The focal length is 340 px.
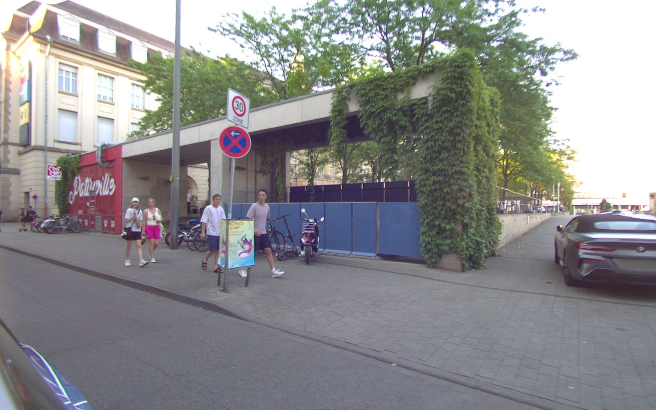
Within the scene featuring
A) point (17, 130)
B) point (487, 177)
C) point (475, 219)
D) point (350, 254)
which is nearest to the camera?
point (475, 219)

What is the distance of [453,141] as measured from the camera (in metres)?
7.98

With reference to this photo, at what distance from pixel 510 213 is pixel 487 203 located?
626 centimetres

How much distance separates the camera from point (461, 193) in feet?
25.7

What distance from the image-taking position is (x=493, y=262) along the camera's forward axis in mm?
8996

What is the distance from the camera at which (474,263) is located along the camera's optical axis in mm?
8272

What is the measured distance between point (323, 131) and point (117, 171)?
44.5 ft

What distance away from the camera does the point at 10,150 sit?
35.1m

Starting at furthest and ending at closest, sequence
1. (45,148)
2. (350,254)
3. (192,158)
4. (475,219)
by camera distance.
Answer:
(45,148) > (192,158) > (350,254) > (475,219)

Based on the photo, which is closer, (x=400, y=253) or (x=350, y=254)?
(x=400, y=253)

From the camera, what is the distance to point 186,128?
49.7 feet

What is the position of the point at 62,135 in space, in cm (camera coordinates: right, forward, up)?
(-2616, 3419, 671)

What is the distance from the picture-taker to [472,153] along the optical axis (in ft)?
26.5

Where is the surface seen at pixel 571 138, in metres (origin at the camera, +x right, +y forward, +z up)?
(26.45, 36.27, 6.76)

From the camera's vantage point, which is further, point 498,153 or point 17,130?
point 17,130

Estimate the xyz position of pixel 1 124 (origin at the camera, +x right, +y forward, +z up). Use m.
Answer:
(-35.45, 37.55, 8.45)

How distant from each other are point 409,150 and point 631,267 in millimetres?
4824

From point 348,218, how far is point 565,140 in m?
37.7

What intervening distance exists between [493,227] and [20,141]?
44.3m

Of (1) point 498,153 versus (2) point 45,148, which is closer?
(1) point 498,153

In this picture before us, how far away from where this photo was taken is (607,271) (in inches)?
222

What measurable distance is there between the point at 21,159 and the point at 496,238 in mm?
44699

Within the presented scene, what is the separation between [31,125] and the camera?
1312 inches
